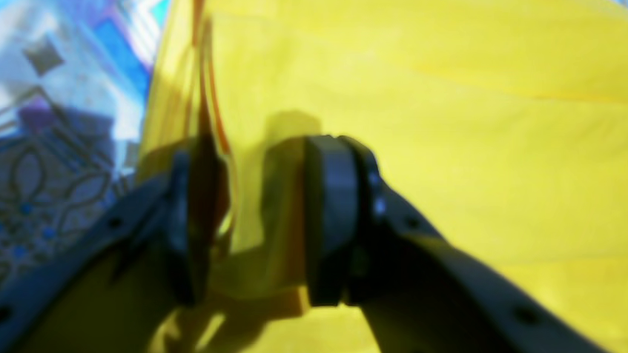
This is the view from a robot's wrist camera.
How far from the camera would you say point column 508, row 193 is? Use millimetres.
around 148 millimetres
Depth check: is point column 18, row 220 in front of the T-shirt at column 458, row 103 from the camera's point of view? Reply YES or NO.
YES
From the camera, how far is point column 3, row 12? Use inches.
around 3.5 inches
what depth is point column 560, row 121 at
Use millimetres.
around 149 millimetres
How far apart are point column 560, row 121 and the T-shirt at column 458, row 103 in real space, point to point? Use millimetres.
around 42 millimetres
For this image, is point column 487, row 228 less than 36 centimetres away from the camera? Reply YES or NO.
YES
